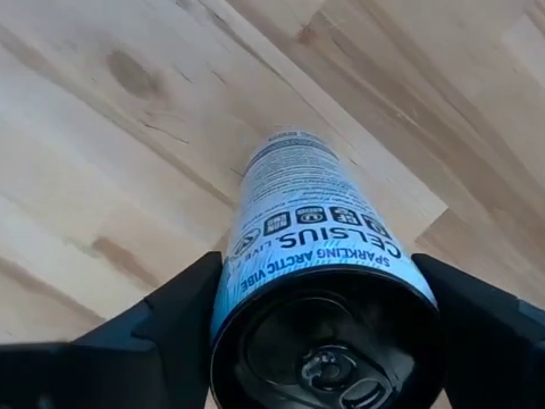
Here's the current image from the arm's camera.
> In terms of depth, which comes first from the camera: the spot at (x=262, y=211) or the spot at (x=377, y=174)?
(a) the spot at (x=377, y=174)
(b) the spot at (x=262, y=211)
(b)
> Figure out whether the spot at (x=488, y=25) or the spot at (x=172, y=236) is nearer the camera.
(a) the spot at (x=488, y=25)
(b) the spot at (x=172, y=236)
(a)
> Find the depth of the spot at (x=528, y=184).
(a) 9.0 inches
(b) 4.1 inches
(a)
